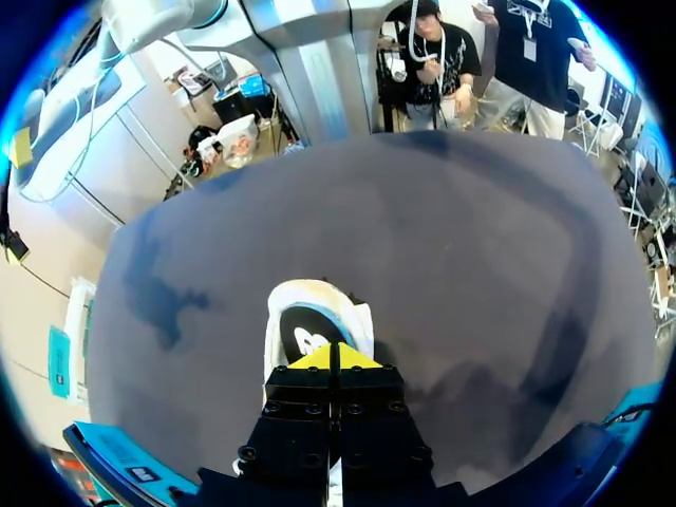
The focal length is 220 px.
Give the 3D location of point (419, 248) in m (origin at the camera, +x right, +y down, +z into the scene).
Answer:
(0.107, -0.013, 0.273)

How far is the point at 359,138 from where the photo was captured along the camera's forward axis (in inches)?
16.04

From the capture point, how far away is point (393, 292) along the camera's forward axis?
255mm

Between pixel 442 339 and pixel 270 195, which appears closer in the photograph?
pixel 442 339

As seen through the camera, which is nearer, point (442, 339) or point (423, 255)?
point (442, 339)

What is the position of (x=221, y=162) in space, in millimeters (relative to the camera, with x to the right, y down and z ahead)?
(-1214, -1023, 1978)

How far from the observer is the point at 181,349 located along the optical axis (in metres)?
0.275

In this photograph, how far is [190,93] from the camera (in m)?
1.693

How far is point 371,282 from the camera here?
0.266 meters

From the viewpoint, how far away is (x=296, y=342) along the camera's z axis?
0.505 ft

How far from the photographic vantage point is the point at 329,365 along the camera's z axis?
8.6cm

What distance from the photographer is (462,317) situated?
222mm

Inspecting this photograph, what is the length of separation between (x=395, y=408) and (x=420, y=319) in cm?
18.6

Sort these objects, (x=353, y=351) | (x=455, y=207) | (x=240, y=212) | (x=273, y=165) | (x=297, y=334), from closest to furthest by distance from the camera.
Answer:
(x=353, y=351) < (x=297, y=334) < (x=455, y=207) < (x=240, y=212) < (x=273, y=165)

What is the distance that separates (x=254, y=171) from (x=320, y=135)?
1.286 feet

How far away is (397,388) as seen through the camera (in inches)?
2.80

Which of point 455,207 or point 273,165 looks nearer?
point 455,207

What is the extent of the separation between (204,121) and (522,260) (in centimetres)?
313.5

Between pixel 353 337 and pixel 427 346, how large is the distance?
12.3 cm

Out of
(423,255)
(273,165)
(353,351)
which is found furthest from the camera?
(273,165)

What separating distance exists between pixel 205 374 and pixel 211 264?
7.09 inches

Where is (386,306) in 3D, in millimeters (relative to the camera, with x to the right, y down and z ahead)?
(57, 55, 249)
